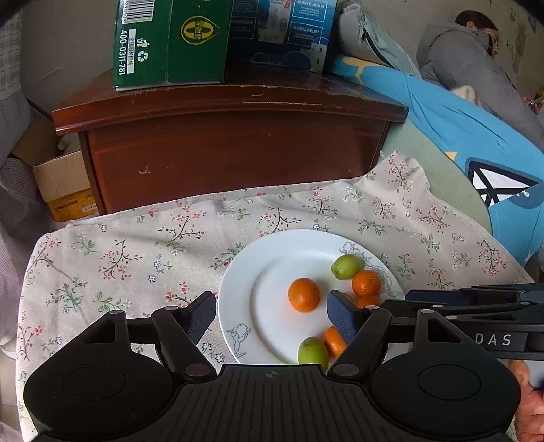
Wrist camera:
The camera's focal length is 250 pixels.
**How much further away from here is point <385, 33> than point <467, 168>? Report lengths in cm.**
8.6

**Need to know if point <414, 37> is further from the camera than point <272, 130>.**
Yes.

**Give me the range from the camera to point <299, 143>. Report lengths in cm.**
33.3

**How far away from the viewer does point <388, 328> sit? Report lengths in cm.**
8.3

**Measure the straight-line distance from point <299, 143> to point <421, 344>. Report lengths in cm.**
31.1

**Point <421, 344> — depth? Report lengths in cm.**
6.6

